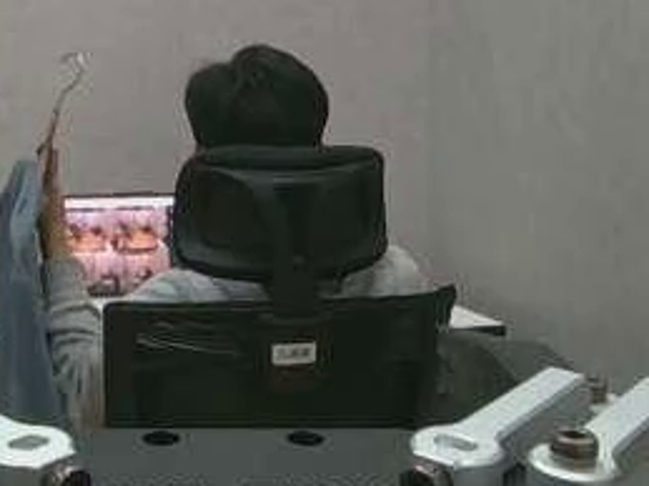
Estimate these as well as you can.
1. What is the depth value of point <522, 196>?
2.13 m
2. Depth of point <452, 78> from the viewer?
2.42 m
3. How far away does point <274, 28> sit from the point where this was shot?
2.35 m
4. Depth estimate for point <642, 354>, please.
1.80 m
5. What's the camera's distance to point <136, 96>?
2.33 m
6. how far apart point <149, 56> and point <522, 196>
0.92 m
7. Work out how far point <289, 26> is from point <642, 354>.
1.13 m
